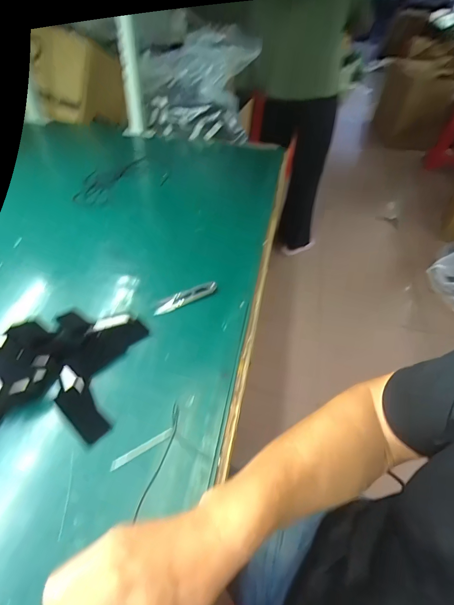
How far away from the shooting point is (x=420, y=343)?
174.2 centimetres

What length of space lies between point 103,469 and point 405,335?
70.86 inches

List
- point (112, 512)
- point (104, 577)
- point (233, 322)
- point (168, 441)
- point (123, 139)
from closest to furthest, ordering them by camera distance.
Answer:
point (104, 577), point (112, 512), point (168, 441), point (233, 322), point (123, 139)

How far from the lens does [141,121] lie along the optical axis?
89.9 cm

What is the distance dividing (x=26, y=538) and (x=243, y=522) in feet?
0.670

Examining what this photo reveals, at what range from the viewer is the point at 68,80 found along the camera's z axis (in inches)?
36.85

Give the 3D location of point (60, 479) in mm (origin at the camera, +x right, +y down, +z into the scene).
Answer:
(-168, 179, 327)

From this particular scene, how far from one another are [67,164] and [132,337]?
567mm

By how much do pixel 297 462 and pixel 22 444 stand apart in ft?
0.941

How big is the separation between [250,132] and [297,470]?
5.400 feet

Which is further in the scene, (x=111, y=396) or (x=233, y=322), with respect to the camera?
(x=233, y=322)

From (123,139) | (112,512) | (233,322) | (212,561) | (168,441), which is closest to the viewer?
(212,561)

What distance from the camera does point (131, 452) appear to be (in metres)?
0.347

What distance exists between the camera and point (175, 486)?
328 millimetres

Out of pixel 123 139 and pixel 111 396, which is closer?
pixel 111 396

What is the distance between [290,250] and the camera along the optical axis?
71.59 inches

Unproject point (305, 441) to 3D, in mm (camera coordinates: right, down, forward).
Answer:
(74, 130, 305)

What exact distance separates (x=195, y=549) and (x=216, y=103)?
0.974 metres

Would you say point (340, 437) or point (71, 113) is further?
point (71, 113)

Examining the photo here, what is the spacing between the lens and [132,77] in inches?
32.30

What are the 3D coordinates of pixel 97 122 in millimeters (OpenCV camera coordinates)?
(-406, -564, 1017)

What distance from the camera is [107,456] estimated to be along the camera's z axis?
0.344 metres

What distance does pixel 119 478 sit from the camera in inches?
12.95
